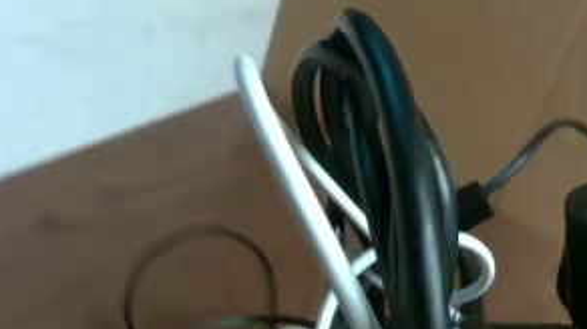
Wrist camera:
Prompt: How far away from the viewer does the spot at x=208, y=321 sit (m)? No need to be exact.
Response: I'd estimate 0.59 meters.

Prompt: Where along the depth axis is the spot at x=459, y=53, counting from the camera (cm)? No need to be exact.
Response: Its depth is about 86 centimeters.

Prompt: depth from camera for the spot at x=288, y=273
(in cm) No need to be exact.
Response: Estimated at 68 centimeters.

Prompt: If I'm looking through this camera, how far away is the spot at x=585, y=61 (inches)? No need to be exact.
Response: Approximately 31 inches.

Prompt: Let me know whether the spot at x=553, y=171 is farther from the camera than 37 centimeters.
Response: yes

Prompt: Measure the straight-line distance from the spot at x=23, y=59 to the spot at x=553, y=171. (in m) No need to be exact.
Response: 0.64 meters or so.

